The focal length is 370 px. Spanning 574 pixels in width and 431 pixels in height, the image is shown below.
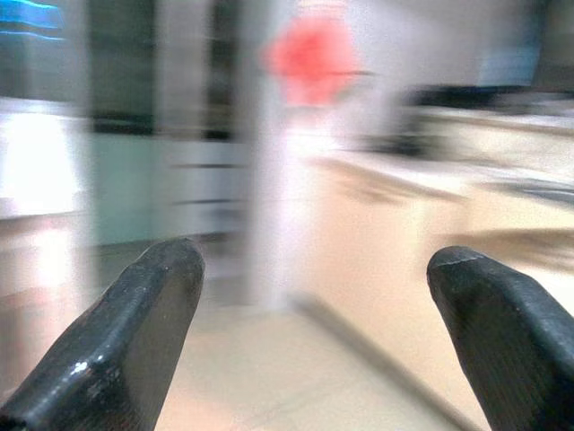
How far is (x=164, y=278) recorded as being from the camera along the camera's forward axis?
3.08 inches

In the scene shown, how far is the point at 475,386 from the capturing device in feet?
0.267

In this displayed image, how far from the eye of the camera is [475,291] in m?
0.080

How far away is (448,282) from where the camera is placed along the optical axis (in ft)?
0.296

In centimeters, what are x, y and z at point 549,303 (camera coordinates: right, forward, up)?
(4.9, 6.8, -1.7)

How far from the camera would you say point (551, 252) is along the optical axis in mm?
890

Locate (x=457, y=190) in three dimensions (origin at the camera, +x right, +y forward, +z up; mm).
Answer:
(457, 984, 66)

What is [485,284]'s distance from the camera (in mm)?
77

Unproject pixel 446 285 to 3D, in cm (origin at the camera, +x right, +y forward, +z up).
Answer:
(3.9, 9.1, -1.8)

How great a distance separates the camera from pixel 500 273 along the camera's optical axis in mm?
78

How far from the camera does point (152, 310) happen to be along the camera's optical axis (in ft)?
0.246

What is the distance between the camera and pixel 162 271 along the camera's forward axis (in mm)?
78
